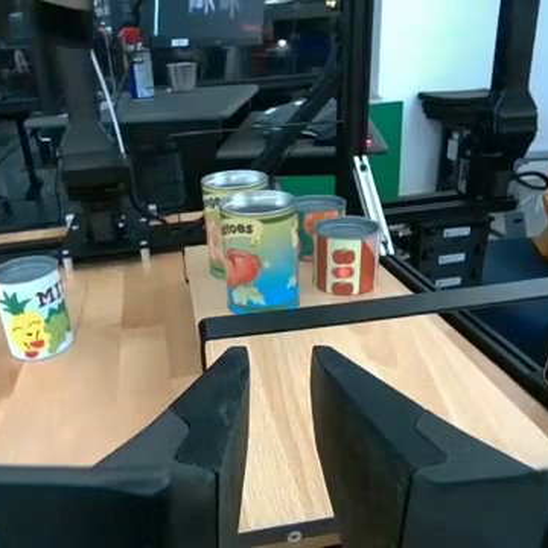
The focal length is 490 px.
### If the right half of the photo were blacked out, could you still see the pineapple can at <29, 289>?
Yes.

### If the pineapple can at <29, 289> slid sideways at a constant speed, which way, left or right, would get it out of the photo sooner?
Left.

